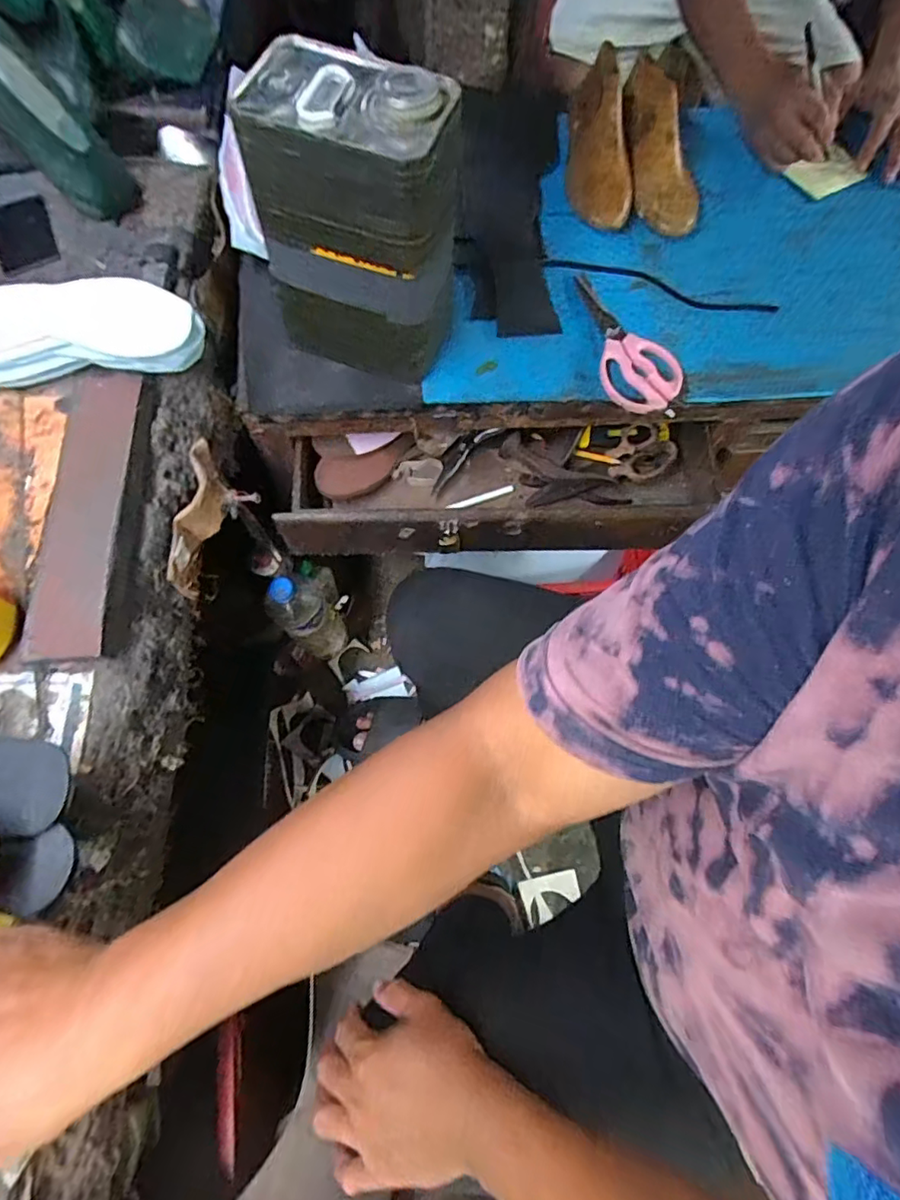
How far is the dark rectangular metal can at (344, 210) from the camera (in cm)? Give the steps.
Endpoints: (342, 48), (344, 366)
Real size ≈ 29.4 cm
Size in pixels = √((344 − 342)² + (366 − 48)²) = 318 px
Focal length ≈ 560 px
Depth = focal length × real size ÷ size in pixels = 560 × 29.4 ÷ 318 = 51.8 cm
